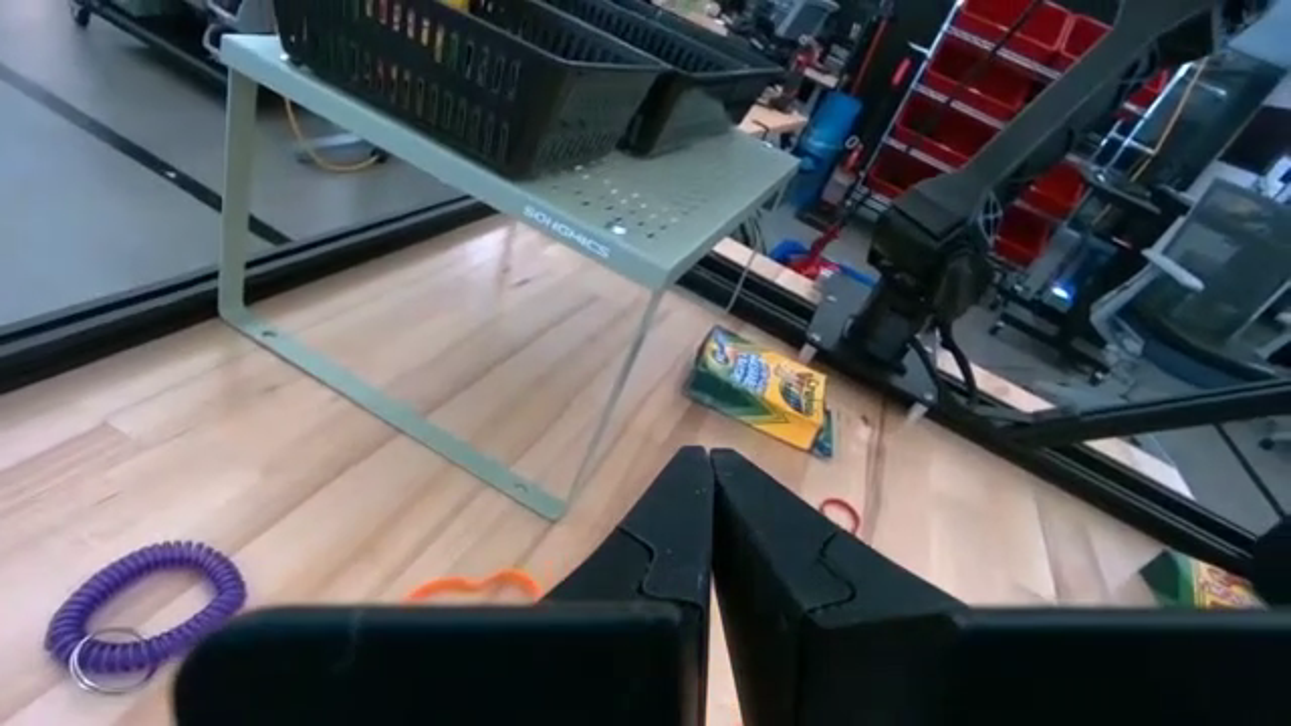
I'm trying to figure out if the purple coil or the yellow-and-green cardboard crayon box at pixel [751, 382] is closer to the camera. Which?
The purple coil
wondering how long the yellow-and-green cardboard crayon box at pixel [751, 382] is
Give it in cm. A rough figure will do.
Roughly 10 centimeters
For the log: distance between the purple coil at pixel [172, 555] and the yellow-and-green cardboard crayon box at pixel [751, 382]? Give it in cm. A rough figure will do.
Roughly 35 centimeters
